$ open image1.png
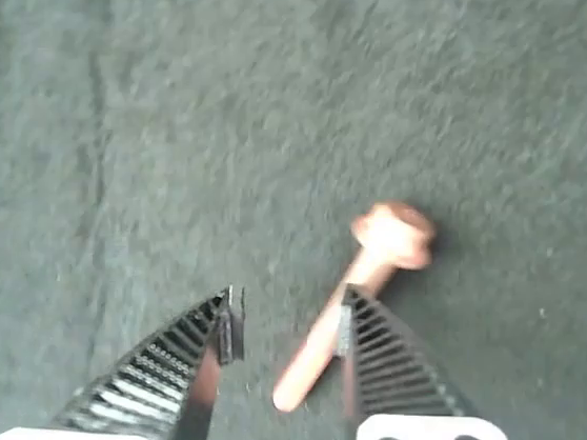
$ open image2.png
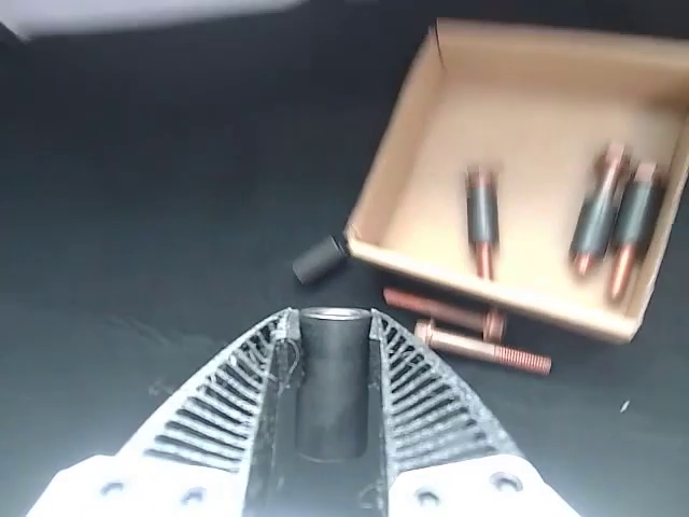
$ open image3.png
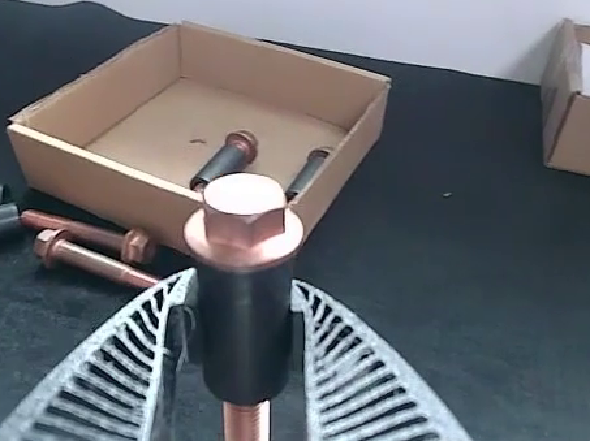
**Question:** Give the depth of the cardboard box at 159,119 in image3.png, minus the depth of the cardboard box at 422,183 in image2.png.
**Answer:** 2.5 inches

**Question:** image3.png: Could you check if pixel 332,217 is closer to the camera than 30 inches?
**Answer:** yes

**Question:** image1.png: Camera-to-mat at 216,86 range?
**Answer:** around 5.0 inches

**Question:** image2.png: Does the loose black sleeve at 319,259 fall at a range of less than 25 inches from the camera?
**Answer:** yes

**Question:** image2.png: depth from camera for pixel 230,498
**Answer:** around 3.0 inches

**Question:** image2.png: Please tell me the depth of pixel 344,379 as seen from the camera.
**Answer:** around 4.9 inches

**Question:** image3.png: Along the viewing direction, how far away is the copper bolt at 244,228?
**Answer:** around 4.1 inches

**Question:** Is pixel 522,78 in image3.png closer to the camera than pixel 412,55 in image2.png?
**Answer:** no

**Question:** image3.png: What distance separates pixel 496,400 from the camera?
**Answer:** around 9.9 inches

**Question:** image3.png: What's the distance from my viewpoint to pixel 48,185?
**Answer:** around 12.0 inches

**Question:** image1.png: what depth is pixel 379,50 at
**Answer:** around 4.5 inches

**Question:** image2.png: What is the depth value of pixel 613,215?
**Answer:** around 10.6 inches

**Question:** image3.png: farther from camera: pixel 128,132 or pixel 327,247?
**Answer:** pixel 128,132

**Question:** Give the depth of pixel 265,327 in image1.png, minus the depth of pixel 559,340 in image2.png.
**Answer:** -4.8 inches

